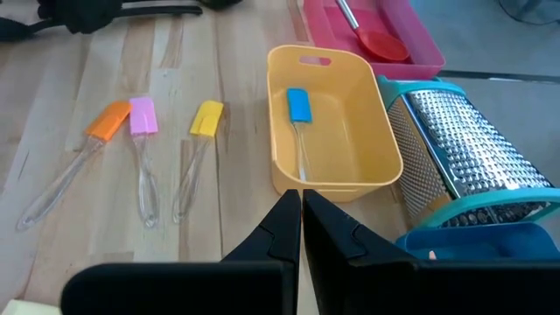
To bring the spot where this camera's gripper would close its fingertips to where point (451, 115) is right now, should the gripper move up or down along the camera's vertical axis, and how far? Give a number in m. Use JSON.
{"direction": "up", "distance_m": 0.067}

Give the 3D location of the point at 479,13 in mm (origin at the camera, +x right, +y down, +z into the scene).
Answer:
(1841, -1303, 2588)

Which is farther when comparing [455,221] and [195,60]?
[195,60]

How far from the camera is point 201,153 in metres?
0.363

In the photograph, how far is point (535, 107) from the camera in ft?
6.563

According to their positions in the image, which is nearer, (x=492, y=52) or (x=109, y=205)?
(x=109, y=205)

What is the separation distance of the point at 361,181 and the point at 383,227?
0.063 metres

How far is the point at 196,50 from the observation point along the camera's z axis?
456 mm

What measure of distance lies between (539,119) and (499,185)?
230.6 centimetres

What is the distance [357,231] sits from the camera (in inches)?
2.85

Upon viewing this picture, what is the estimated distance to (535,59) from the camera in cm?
234.2

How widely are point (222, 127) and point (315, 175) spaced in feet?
0.462

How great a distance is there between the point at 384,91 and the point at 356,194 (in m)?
0.167

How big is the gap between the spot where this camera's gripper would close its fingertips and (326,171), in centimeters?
27.6

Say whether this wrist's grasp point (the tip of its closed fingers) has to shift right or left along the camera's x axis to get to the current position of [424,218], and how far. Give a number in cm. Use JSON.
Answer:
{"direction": "right", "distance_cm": 14.6}

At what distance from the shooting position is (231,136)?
1.260 feet

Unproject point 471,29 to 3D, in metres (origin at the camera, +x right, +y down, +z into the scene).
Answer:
(1.637, -1.078, 2.406)

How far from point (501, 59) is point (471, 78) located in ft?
1.597

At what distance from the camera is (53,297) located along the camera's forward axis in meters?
0.259

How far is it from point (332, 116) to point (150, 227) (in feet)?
0.942

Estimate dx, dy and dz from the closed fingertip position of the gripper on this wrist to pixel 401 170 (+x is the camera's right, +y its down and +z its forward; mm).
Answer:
(122, -3, 200)

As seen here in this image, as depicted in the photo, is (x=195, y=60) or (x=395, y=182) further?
(x=195, y=60)

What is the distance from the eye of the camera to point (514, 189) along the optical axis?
26.7cm

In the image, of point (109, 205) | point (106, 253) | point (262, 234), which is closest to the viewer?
point (262, 234)

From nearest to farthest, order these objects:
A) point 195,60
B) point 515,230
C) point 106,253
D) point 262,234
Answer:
point 262,234
point 106,253
point 515,230
point 195,60

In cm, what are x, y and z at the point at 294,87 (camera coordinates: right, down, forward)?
(2.3, -10.3, 42.9)

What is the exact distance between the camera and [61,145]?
33.3 centimetres
